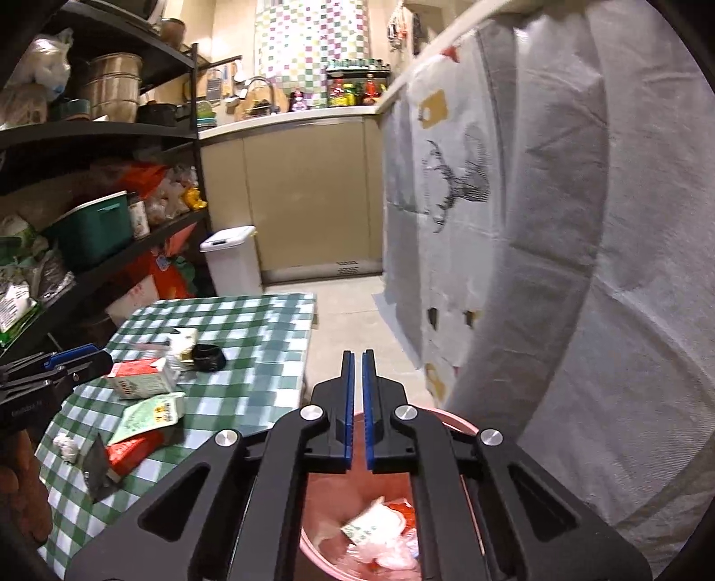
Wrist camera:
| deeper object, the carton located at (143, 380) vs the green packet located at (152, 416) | the carton |
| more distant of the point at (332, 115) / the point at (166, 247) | the point at (332, 115) |
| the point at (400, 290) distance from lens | 91.5 centimeters |
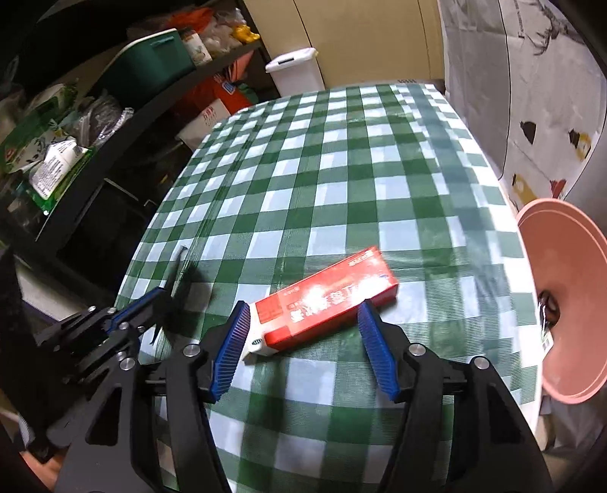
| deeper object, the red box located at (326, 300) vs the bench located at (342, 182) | the bench |
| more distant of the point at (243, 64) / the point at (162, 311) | the point at (243, 64) |
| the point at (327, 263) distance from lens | 18.5 centimeters |
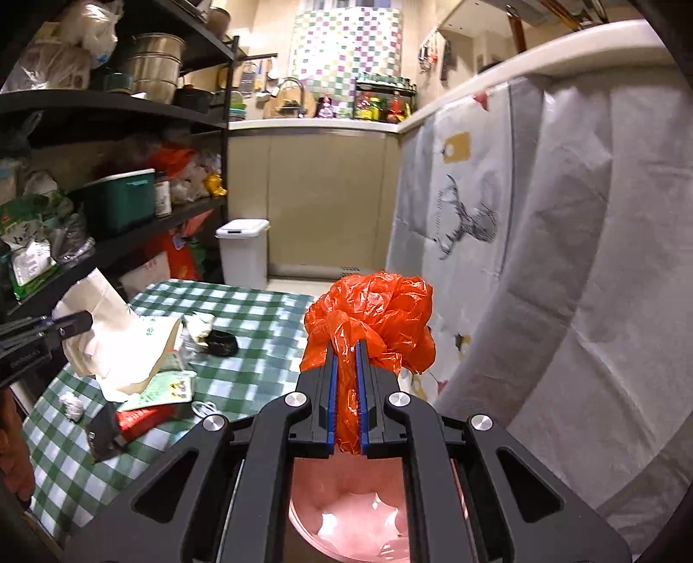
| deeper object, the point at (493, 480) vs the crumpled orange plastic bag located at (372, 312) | the crumpled orange plastic bag located at (372, 312) |
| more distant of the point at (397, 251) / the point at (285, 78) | the point at (285, 78) |
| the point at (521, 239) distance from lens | 26.1 centimeters |
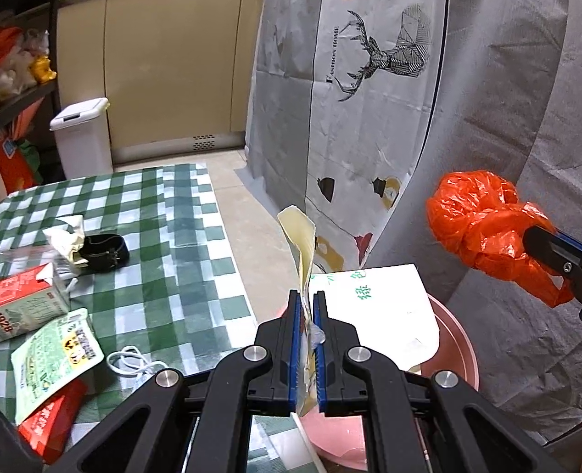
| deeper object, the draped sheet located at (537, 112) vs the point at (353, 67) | the point at (353, 67) |
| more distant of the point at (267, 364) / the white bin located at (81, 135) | the white bin located at (81, 135) |
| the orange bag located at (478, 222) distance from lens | 15.1 centimeters |
